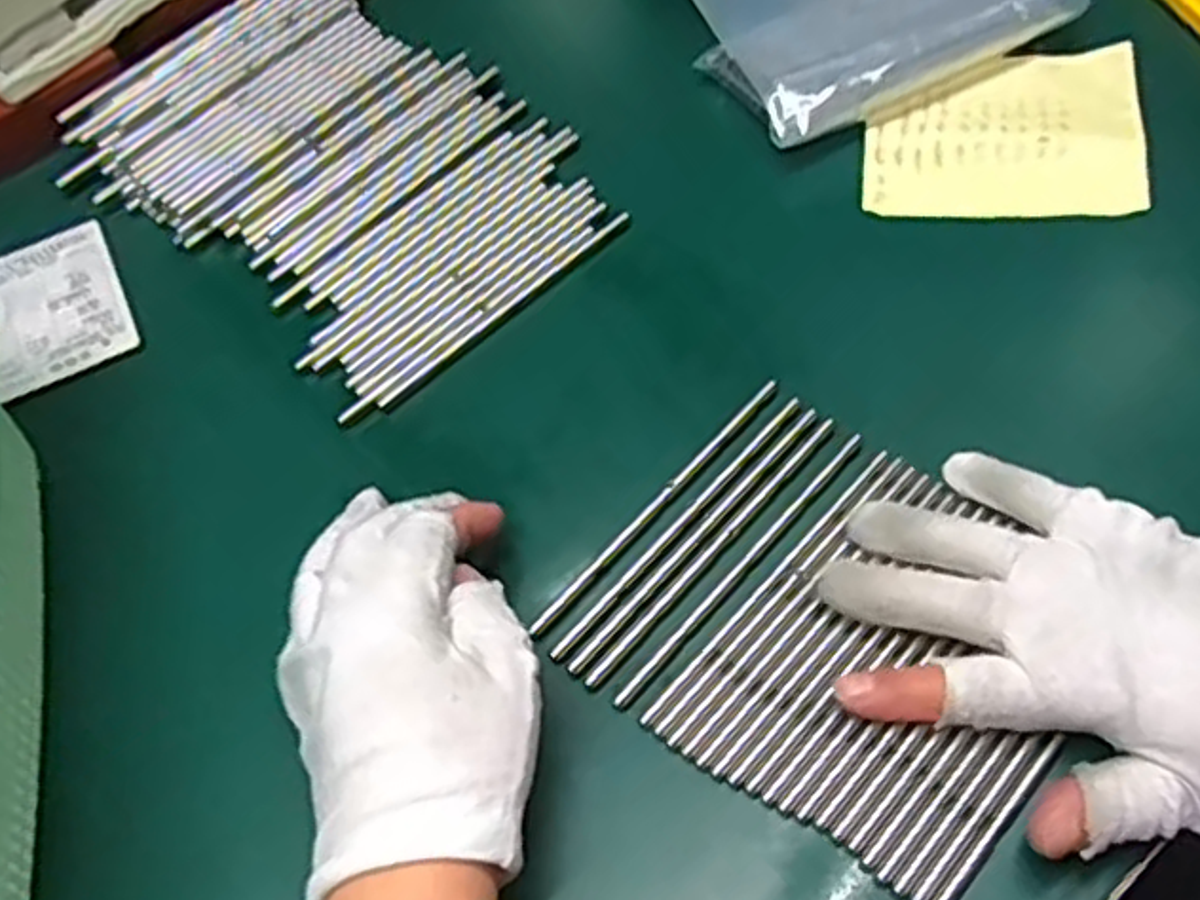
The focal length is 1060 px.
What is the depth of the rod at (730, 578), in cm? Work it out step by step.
Endpoints: (859, 437), (617, 708)
Actual size ≈ 13.0 cm
Apparent size = √((859 − 617)² + (708 − 437)²) = 363 px
Depth = focal length × actual size ÷ apparent size = 1060 × 13.0 ÷ 363 = 38.0 cm
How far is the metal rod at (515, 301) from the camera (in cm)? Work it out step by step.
Endpoints: (377, 402), (624, 214)
Actual size ≈ 13.0 cm
Apparent size = √((624 − 377)² + (402 − 214)²) = 310 px
Depth = focal length × actual size ÷ apparent size = 1060 × 13.0 ÷ 310 = 44.5 cm
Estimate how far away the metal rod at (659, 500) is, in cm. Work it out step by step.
Endpoints: (776, 389), (533, 636)
Actual size ≈ 12.9 cm
Apparent size = √((776 − 533)² + (636 − 389)²) = 346 px
Depth = focal length × actual size ÷ apparent size = 1060 × 12.9 ÷ 346 = 39.5 cm
